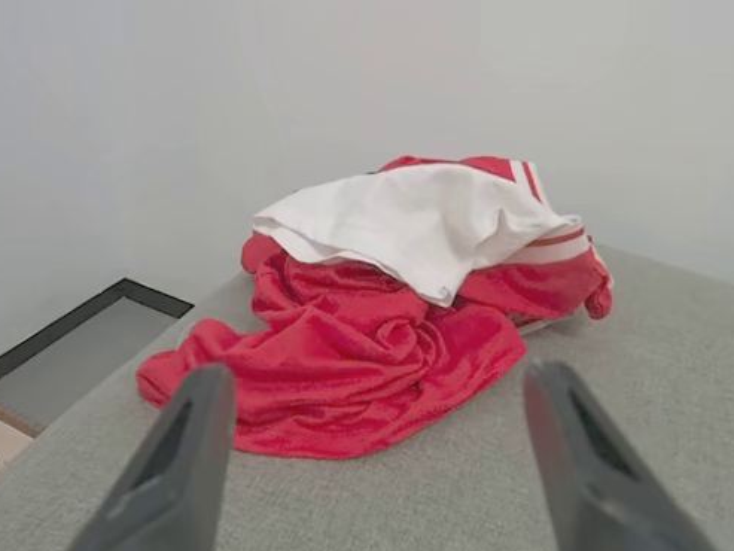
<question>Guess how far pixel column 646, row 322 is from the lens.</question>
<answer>0.442 metres</answer>
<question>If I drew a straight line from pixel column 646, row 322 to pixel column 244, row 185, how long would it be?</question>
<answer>0.528 metres</answer>
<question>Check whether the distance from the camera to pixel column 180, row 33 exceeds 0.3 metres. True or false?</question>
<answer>true</answer>
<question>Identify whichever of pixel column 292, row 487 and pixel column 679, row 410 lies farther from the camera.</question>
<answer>pixel column 679, row 410</answer>
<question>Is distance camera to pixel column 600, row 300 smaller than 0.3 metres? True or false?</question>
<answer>false</answer>
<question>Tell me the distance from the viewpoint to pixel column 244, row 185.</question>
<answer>0.849 metres</answer>
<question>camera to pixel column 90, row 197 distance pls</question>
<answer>0.894 metres</answer>
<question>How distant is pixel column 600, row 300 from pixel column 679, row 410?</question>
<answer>0.068 metres</answer>
